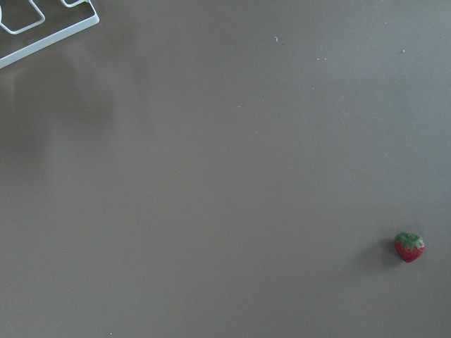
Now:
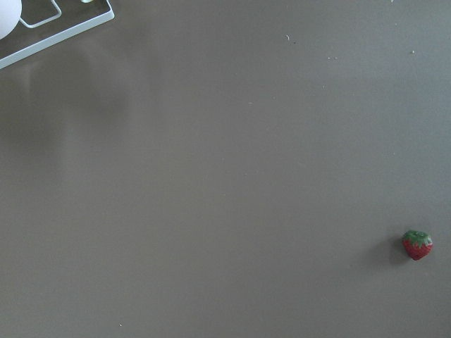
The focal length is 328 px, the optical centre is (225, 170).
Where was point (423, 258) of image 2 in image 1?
[415, 261]
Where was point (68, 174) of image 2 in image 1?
[54, 182]
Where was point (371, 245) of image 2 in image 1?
[363, 248]
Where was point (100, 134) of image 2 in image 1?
[86, 140]
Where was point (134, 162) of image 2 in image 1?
[122, 168]
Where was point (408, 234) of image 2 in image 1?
[399, 236]
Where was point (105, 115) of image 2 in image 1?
[91, 121]
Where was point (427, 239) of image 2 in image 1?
[418, 241]
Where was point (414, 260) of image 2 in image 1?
[406, 262]
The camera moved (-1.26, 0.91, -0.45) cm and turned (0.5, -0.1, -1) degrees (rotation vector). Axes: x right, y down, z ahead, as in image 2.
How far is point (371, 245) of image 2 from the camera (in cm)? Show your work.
Same point in image 1: (363, 248)
Lens distortion: small
With the camera's turn undone = (363, 248) rotated by (-0.5, 0.1, 1) degrees = (363, 253)
Disparity in x = 363 − 371 = -8 px, too small to triangulate
Estimated depth ≈ 40.5 cm
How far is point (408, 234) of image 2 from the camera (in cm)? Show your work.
Same point in image 1: (399, 236)
Lens distortion: small
With the camera's turn undone = (399, 236) rotated by (-0.5, 0.1, 1) degrees = (399, 242)
Disparity in x = 399 − 408 = -9 px, too small to triangulate
Estimated depth ≈ 39.4 cm
